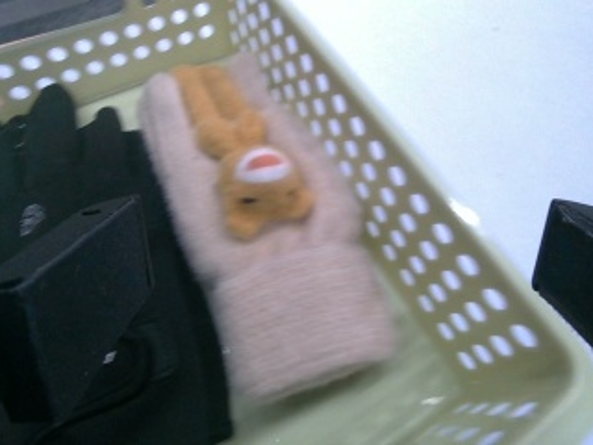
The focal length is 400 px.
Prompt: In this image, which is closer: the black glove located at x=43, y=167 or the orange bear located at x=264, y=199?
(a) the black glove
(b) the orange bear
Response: b

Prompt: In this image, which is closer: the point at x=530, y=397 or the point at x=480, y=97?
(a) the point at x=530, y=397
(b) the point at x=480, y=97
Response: a

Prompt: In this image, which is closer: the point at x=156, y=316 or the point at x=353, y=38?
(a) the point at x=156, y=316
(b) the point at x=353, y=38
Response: a

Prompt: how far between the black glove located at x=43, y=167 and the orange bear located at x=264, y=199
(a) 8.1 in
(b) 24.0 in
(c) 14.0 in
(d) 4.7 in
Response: d

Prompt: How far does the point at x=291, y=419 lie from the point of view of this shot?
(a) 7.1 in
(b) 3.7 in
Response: a

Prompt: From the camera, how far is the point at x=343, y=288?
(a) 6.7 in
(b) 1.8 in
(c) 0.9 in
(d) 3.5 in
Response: a

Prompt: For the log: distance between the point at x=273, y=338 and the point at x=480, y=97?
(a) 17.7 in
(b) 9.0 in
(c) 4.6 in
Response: b

